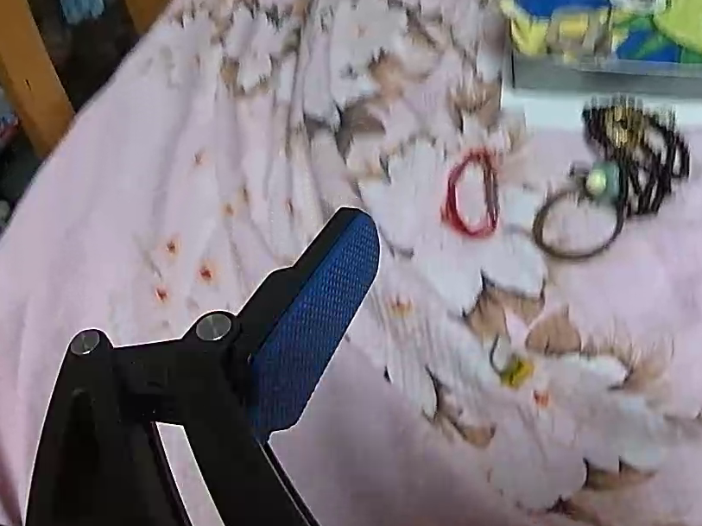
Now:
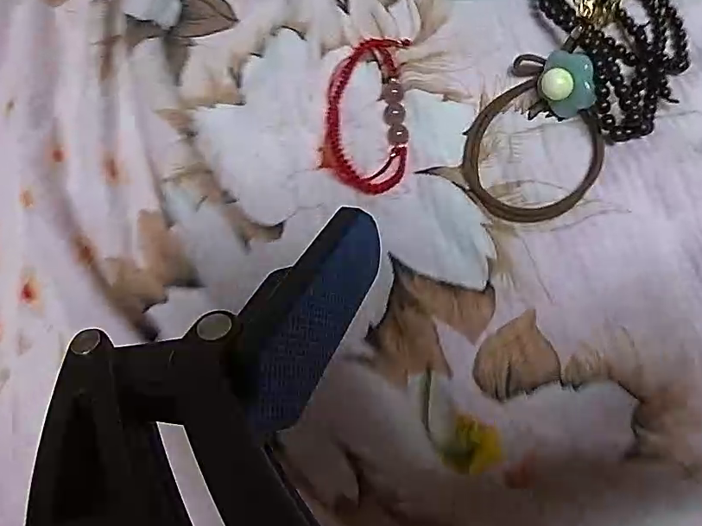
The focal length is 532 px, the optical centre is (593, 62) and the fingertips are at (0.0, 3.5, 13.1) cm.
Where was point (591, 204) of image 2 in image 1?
[613, 253]
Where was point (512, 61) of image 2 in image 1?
[569, 168]
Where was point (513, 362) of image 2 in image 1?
[550, 337]
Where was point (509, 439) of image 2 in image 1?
[540, 369]
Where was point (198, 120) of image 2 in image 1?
[359, 187]
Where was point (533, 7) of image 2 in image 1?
[586, 136]
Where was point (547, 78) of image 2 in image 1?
[590, 178]
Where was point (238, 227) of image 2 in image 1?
[386, 249]
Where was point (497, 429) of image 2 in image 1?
[535, 362]
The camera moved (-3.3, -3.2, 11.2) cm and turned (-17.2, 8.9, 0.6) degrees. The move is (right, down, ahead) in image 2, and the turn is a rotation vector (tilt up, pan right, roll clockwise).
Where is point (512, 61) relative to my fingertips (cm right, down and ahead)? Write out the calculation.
Match in image 1: (569, 168)
Lens distortion: small
With the camera's turn undone = (569, 168) rotated by (17.2, -8.9, -0.6) degrees = (486, 8)
Disparity in y = 8 - 61 = -53 px
Pixels from centre = 8 - 62 = -54 px
Depth = (focal length · move down - pixels from centre · move ahead) / disparity = (532 · (-3.2) - (-54) · 11.2) / (-53) = (-1702.4 - (-604.8)) / (-53) = -1097.6 / (-53) = 20.7 cm
Right of the camera = (x - centre x) · depth / focal length = (512 - 593) · 20.7 / 532 = -3.2 cm
Down from the camera = (y - centre y) · depth / focal length = (61 - 62) · 20.7 / 532 = 0.0 cm
From the fingertips = (right, down, depth) - fingertips = (-3.2, 0.0, 20.7) - (0.0, 3.5, 13.1) = (-3.2, -3.5, 7.6) cm
Between the fingers? no
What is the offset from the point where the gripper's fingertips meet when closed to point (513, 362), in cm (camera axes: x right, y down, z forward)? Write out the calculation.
Match in image 1: (550, 337)
Lens distortion: significant, but it mostly cancels in the depth
With the camera's turn undone = (550, 337) rotated by (17.2, -8.9, -0.6) degrees = (475, 162)
Disparity in y = 162 - 362 = -200 px
Pixels from centre = 162 - 62 = 100 px
Depth = (focal length · move down - pixels from centre · move ahead) / disparity = (532 · (-3.2) - 100 · 11.2) / (-200) = (-1702.4 - 1120) / (-200) = -2822.4 / (-200) = 14.1 cm
Right of the camera ≈ -2.4 cm
Down from the camera ≈ 9.0 cm
From the fingertips = (right, down, depth) - fingertips = (-2.4, 9.0, 14.1) - (0.0, 3.5, 13.1) = (-2.4, 5.5, 1.0) cm
Between the fingers? no
